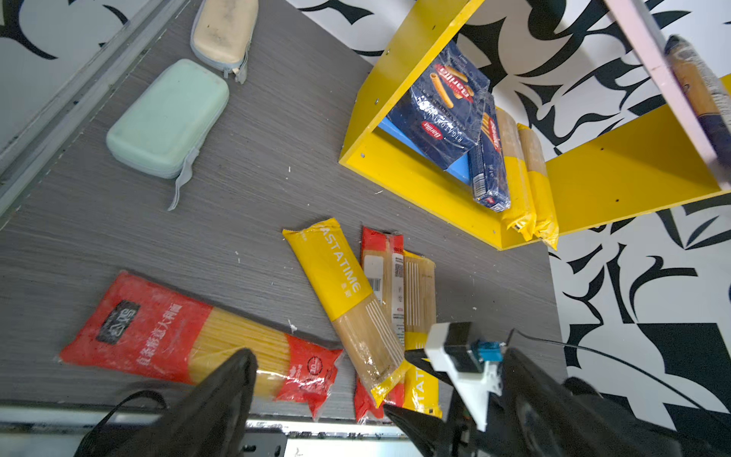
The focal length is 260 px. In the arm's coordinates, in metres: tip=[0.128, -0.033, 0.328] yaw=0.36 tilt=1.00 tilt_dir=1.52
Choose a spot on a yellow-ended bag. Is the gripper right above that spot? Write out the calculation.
Yellow-ended bag: pixel (321, 248)
Where the gripper would land: (247, 347)
Error right in the image ≈ 0.081 m
Error up in the image ≈ 0.135 m
Image right, in the arm's axes = (cos(yaw), sin(yaw)) = (cos(0.36), sin(0.36)) = (0.936, 0.352)
Image up, in the arm's axes = (-sin(yaw), cos(yaw)) = (-0.352, 0.936)
Move = error right * image right + error up * image up = 0.081 * (0.936, 0.352) + 0.135 * (-0.352, 0.936) = (0.028, 0.155) m
Target = tip + move = (0.128, -0.033) + (0.028, 0.155) = (0.156, 0.122) m
Length of the move = sqrt(0.028^2 + 0.155^2) = 0.158 m
Lined up (within 0.02 m)? 0.158 >= 0.02, so no
